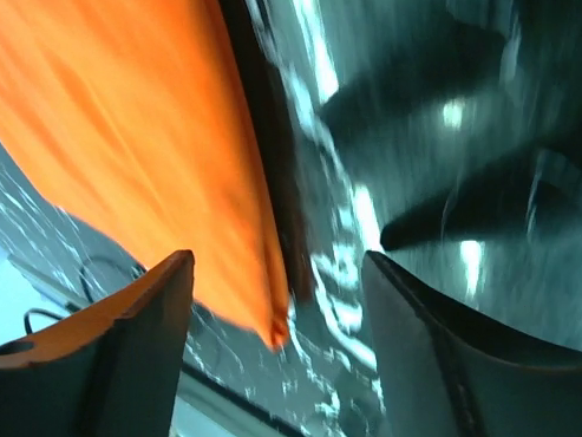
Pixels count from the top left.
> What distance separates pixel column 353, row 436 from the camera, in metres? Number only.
0.305
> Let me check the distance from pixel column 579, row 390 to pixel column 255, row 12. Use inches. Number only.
4.1
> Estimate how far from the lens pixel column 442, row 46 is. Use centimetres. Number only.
9.4
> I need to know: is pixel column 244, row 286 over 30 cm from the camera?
no
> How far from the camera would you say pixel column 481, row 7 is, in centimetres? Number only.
8.4
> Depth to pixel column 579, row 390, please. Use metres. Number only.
0.048
